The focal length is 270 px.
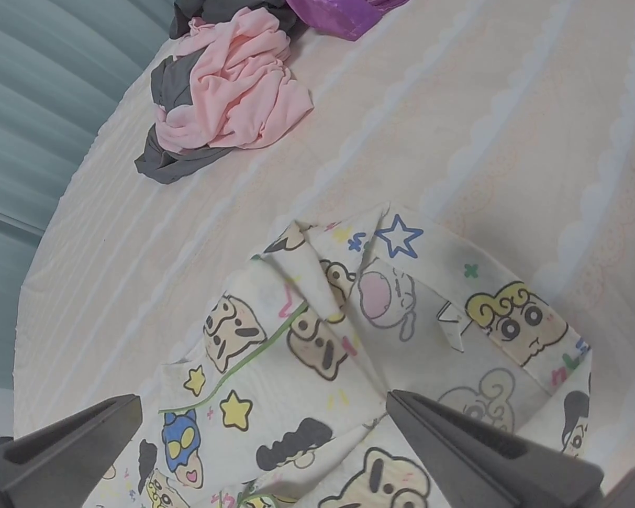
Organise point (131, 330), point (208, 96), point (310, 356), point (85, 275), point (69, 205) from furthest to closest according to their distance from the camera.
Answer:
point (69, 205), point (85, 275), point (131, 330), point (208, 96), point (310, 356)

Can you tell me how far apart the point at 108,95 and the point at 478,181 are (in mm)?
1471

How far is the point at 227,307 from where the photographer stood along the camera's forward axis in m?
0.155

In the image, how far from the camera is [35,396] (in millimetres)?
371

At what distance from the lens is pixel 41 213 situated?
937 millimetres

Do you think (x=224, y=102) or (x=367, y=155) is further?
(x=224, y=102)

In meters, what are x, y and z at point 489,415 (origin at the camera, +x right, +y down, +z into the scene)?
(0.087, 0.075, 0.112)

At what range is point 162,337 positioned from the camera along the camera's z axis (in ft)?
0.740

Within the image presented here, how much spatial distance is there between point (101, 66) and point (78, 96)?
176 millimetres

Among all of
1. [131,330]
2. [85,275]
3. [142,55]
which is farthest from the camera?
[142,55]

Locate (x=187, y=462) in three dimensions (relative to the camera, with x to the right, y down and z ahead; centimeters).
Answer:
(-8.1, 14.1, 13.8)

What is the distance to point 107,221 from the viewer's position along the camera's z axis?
15.72 inches

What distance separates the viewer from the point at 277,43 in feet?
0.813

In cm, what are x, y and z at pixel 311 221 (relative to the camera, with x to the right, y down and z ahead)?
(-0.4, -2.3, 19.6)

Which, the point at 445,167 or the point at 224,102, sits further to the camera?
the point at 224,102

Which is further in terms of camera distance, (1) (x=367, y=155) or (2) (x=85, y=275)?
(2) (x=85, y=275)

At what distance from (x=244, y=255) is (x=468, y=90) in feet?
0.694

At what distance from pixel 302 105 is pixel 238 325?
0.200 m

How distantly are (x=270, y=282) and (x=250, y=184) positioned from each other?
12.7 centimetres

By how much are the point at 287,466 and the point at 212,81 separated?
0.311m

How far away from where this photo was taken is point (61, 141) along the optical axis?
86.0 centimetres

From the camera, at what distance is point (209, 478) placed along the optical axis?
12.7 centimetres

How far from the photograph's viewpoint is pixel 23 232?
0.896 metres
